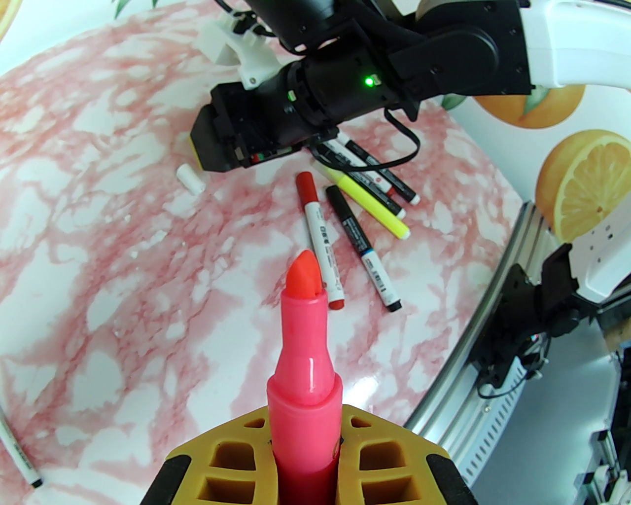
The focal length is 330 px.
Query: Check the photo: how much farther is the white pen cap seen at 191,178 than the pink pen seen at 303,375?
Result: about 238mm
Query: Less than 400mm from the camera: is that where the spot at pixel 406,342 is? Yes or no?
Result: yes
Query: Who's closer to the camera, the spot at pixel 197,100 or the spot at pixel 286,127?
Result: the spot at pixel 286,127
Query: Find the distance between the spot at pixel 87,485 and the camera.
Result: about 165mm
Query: Seen from the camera, which is farther off, the spot at pixel 151,163 or the spot at pixel 553,393?
Result: the spot at pixel 553,393
Query: Can you tell how far the spot at pixel 417,85 is from the camera?
Result: about 155mm
Query: what is distance between the white pen cap seen at 191,178 and the spot at pixel 406,342
Result: about 265mm
